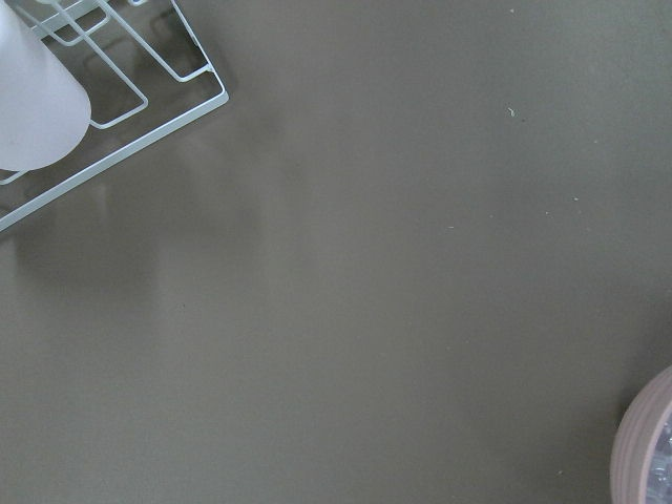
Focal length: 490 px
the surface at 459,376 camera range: 36 cm
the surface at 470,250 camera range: 37 cm
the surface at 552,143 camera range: 38 cm
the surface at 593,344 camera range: 36 cm
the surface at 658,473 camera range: 29 cm
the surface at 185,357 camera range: 37 cm
